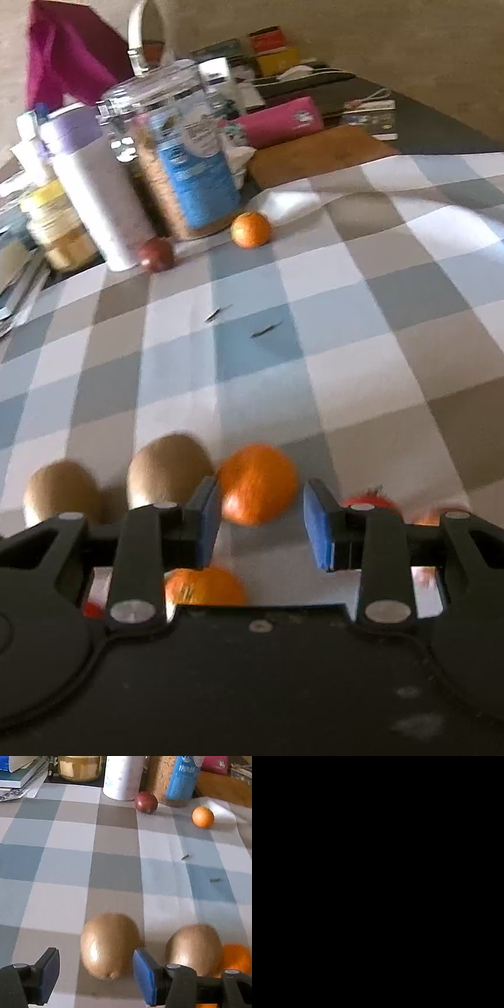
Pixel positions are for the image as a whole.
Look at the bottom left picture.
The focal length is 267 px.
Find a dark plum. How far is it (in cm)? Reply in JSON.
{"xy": [145, 802], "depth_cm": 40.4}
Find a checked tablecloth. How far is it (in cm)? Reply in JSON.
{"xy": [24, 880], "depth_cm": 30.3}
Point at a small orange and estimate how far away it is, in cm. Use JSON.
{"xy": [203, 816], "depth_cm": 40.2}
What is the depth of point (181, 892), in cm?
31.3
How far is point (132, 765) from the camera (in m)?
0.399
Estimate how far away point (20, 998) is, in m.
0.076
